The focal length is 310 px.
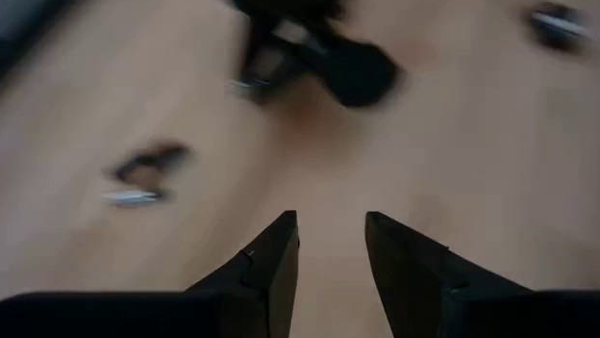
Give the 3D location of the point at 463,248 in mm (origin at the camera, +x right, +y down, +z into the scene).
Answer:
(125, 61, 235)

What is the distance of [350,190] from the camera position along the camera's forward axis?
25.3 cm

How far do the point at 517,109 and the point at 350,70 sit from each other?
175 millimetres

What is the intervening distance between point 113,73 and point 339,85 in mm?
225

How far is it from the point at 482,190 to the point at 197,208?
0.757ft

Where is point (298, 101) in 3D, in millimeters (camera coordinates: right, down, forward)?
(-1, -60, 280)

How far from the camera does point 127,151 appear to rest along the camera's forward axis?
0.269 metres

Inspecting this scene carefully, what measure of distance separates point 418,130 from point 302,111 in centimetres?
10.2

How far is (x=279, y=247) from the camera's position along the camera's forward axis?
0.249 ft

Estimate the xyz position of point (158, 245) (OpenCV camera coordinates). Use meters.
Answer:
(-0.111, 0.059, 0.243)

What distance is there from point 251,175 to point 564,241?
0.250 m

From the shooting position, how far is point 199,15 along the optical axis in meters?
0.315

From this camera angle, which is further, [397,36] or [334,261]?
[397,36]

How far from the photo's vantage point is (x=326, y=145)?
0.266 m

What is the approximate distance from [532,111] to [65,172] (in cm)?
40.8

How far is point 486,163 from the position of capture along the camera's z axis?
25.7 cm

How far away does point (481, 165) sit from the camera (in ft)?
0.841

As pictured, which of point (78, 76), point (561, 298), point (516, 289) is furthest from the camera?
point (78, 76)

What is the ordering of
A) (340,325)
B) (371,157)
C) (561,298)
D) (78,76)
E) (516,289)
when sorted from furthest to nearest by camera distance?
1. (78,76)
2. (371,157)
3. (340,325)
4. (516,289)
5. (561,298)

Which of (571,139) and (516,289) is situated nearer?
(516,289)

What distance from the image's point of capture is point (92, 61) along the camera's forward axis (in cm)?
30.1

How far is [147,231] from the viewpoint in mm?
246
